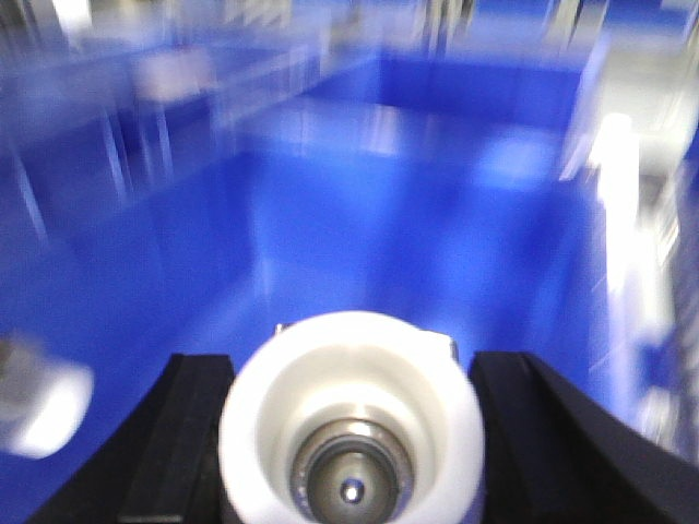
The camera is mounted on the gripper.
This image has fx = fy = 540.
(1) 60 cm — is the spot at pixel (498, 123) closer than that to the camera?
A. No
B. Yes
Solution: A
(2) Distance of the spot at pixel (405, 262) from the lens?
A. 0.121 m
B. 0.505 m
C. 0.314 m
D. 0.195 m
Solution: B
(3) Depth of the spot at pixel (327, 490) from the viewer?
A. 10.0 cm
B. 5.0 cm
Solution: A
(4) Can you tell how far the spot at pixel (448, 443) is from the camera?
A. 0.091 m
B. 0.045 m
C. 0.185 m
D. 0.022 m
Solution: A
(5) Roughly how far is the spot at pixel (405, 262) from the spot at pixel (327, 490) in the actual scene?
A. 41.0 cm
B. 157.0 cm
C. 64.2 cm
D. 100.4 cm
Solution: A
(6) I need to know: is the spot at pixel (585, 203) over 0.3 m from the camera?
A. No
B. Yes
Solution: B
